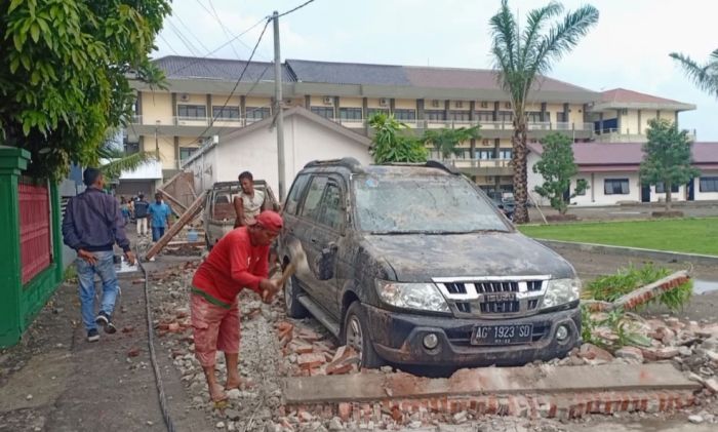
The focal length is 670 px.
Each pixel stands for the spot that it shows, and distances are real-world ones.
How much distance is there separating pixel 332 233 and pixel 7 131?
14.5ft

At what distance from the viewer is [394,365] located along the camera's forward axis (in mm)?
5152

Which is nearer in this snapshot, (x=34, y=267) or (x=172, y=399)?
(x=172, y=399)

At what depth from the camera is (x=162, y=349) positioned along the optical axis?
6.80 m

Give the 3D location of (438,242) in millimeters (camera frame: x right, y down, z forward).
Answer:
(664, 223, 5578)

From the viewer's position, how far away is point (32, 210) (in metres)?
8.71

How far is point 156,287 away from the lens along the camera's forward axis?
36.1ft

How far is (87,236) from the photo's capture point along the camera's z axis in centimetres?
684

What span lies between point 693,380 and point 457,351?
193 centimetres

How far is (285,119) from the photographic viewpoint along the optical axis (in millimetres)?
31047

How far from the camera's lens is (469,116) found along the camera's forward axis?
55.6 metres

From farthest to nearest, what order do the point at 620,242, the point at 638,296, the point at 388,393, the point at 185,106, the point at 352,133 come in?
the point at 185,106 → the point at 352,133 → the point at 620,242 → the point at 638,296 → the point at 388,393

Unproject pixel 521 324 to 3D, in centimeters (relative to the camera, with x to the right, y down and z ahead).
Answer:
(119, 80, 489)

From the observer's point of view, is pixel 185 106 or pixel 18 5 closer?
pixel 18 5

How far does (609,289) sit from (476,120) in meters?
48.2

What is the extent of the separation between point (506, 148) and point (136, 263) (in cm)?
4557

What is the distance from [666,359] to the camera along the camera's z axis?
5844 mm

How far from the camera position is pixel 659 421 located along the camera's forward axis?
4.77 metres

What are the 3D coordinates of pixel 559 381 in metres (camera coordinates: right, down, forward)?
(1.48, 1.22, 4.93)

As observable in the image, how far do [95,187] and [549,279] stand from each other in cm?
474

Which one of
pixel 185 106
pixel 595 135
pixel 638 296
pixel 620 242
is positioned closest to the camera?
pixel 638 296

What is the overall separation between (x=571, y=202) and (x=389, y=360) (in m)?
43.6

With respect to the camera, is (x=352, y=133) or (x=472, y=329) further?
(x=352, y=133)
